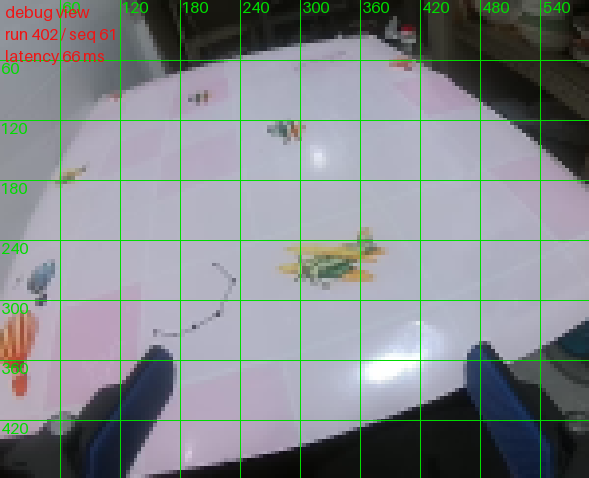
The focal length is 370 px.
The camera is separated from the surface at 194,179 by 35.5 cm.
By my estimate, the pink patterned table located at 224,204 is 31.4 cm from the camera.
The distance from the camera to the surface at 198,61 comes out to 156.9 cm.
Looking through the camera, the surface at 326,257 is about 24.5 cm away.
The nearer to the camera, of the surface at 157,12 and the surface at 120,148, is the surface at 120,148.
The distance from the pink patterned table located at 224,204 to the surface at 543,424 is 28.9 cm.
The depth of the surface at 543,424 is 5.9 cm.
